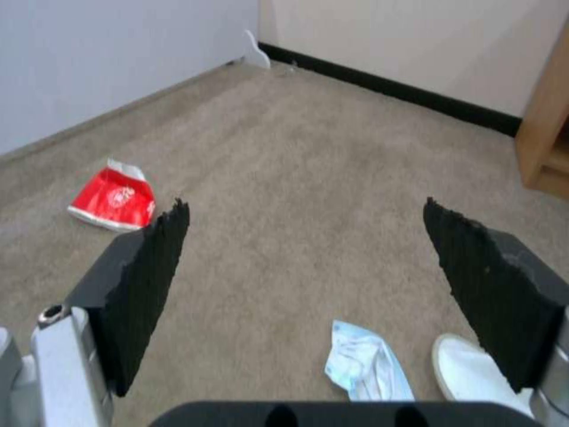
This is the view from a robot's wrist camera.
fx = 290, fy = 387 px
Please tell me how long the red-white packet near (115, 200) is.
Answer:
about 151 millimeters
